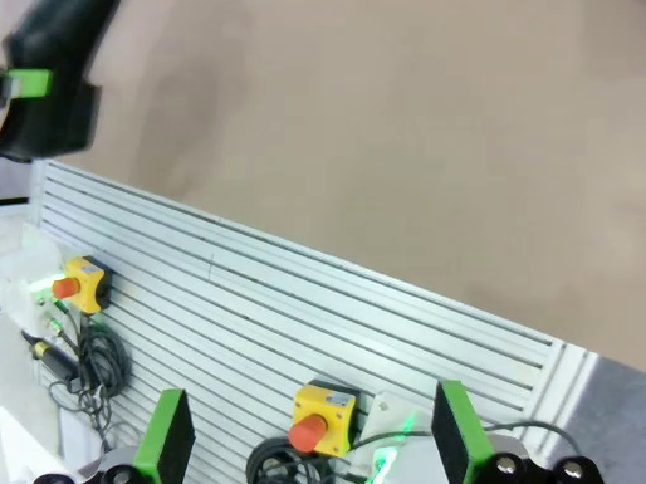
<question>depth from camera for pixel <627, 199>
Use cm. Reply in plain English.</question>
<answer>Pixel <627, 199> is at a depth of 31.4 centimeters.</answer>
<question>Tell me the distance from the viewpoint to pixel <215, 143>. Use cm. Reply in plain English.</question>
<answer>The distance between the lens and pixel <215, 143> is 46.8 centimeters.</answer>
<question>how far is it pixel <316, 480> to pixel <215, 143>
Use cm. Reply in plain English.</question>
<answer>As the crow flies, pixel <316, 480> to pixel <215, 143> is 49.0 centimeters.</answer>
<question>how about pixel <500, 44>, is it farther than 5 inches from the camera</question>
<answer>Yes</answer>
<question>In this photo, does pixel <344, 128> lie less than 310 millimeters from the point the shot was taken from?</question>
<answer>No</answer>
